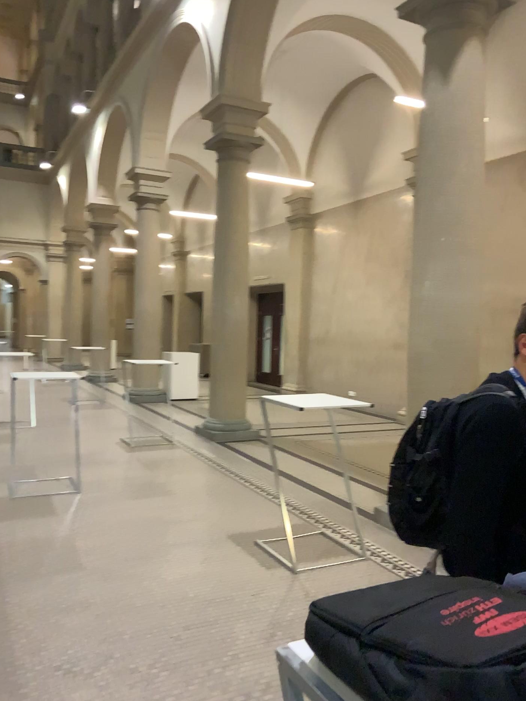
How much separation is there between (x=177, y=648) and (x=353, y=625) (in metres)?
2.44

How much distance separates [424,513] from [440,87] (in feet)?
12.7

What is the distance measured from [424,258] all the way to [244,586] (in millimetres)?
2697

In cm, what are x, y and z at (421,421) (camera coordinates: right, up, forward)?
(47, -21, 179)

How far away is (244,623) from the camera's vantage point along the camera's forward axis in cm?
324

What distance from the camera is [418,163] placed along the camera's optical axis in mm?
4615

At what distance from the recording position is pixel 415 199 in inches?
182

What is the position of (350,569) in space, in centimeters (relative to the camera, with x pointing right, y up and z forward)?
(58, -144, 395)

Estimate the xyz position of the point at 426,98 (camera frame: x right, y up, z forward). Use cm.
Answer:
(127, 195, 461)

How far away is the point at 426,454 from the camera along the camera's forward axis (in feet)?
5.72

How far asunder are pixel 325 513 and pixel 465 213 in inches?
101

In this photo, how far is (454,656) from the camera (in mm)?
691

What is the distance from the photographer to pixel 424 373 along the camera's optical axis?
4628 millimetres

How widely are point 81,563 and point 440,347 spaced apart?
2.99 meters

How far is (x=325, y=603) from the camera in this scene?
937 millimetres

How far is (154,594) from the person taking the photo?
11.6ft

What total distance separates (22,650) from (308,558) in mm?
1916

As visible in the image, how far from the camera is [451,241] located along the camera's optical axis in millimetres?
4545
